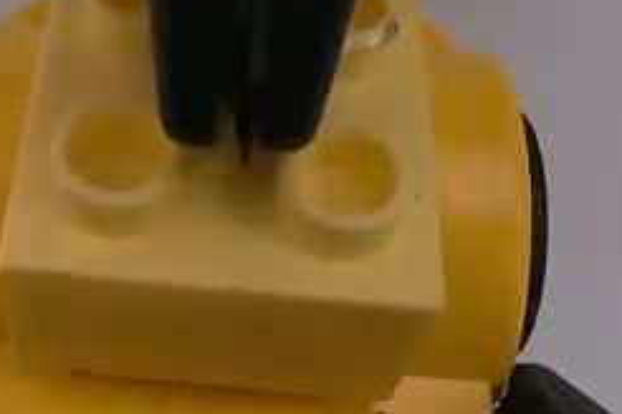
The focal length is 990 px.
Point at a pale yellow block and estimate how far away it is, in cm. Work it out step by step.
Pixel: (216, 319)
Edge pixels: (25, 134), (439, 186)
Span in pixels = √((439 - 25)² + (186 - 134)²) = 417 px
Actual span ≈ 3.2 cm
Distance = focal length · actual span / span in pixels = 990 · 3.2 / 417 = 7.6 cm
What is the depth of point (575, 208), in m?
0.121
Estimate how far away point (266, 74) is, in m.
0.066
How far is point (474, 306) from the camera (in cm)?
8.9
